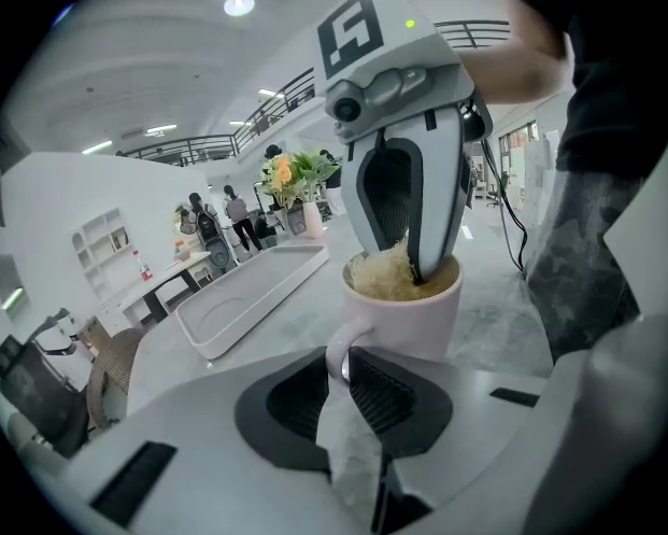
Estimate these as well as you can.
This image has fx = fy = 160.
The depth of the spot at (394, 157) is 4.4in.
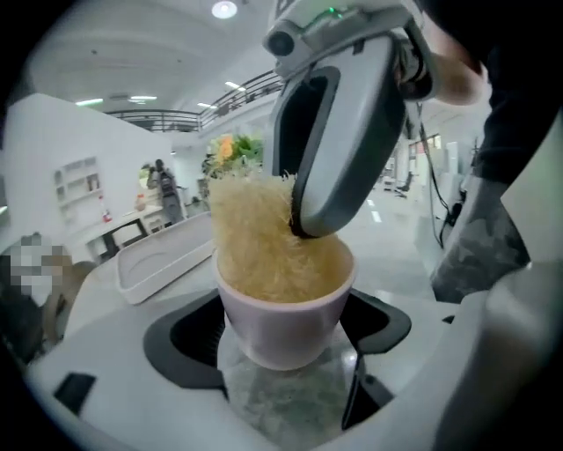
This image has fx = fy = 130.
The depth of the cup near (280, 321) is 1.4in.
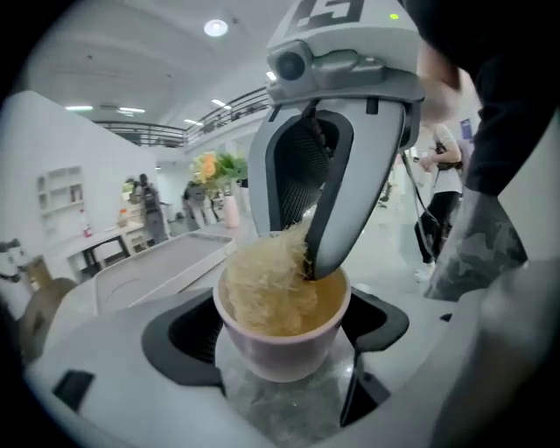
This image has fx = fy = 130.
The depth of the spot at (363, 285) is 6.8in.
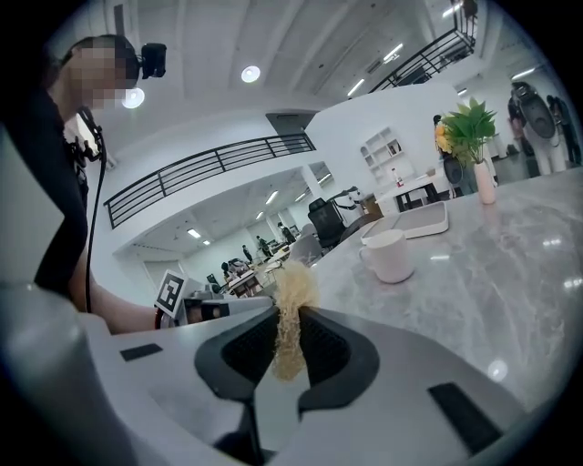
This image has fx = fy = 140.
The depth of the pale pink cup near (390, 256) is 9.0in.
